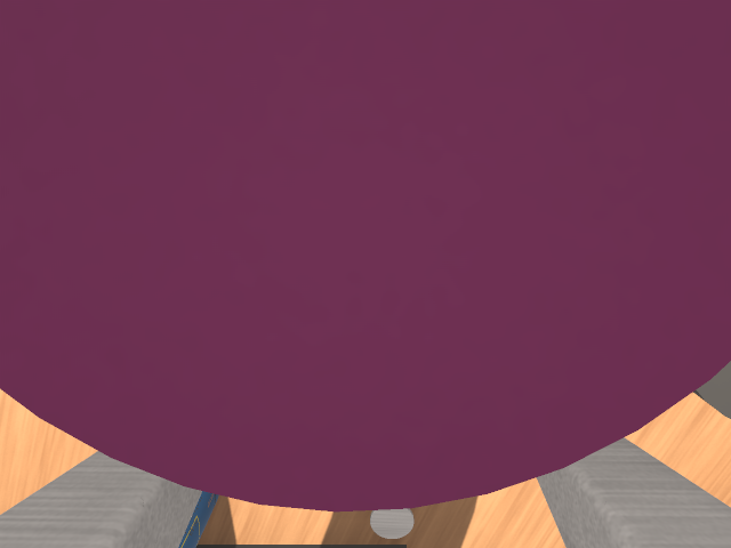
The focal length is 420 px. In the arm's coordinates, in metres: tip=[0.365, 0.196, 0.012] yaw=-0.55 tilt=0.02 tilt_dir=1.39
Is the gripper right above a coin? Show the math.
Coin: pixel (392, 523)
Going straight down, the gripper lands at: (373, 290)
Offset right in the image ≈ 0.009 m
Offset up in the image ≈ -0.122 m
Image right, in the arm's axes = (cos(yaw), sin(yaw)) = (cos(-0.55), sin(-0.55)) = (0.853, -0.523)
Image up, in the arm's axes = (-sin(yaw), cos(yaw)) = (0.523, 0.853)
Move = offset right * image right + offset up * image up = 0.009 * (0.853, -0.523) + (-0.122) * (0.523, 0.853) = (-0.056, -0.109) m
Goal = tip + move = (0.365, 0.196) + (-0.056, -0.109) = (0.309, 0.087) m
Distance to move = sqrt((-0.056)^2 + (-0.109)^2) = 0.123 m
Lined up (within 0.02 m)? 0.123 >= 0.02, so no
